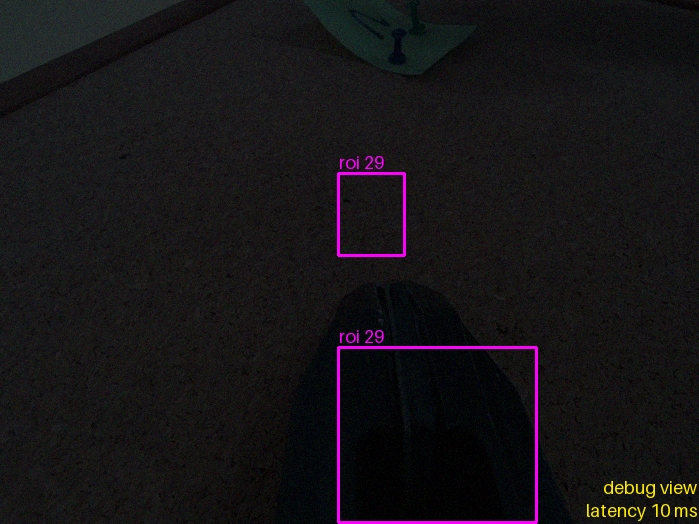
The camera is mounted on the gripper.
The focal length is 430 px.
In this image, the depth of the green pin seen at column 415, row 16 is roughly 20.1 centimetres.
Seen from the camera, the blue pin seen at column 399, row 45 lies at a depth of 18.7 centimetres.
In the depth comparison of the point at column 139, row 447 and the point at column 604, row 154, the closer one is the point at column 139, row 447.
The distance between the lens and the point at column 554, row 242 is 12.2 centimetres.
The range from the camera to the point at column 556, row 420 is 9.0 centimetres.
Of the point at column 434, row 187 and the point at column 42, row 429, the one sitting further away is the point at column 434, row 187.
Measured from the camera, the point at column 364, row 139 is 15.3 centimetres away.
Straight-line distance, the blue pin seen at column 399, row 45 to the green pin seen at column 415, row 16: 2.7 centimetres.
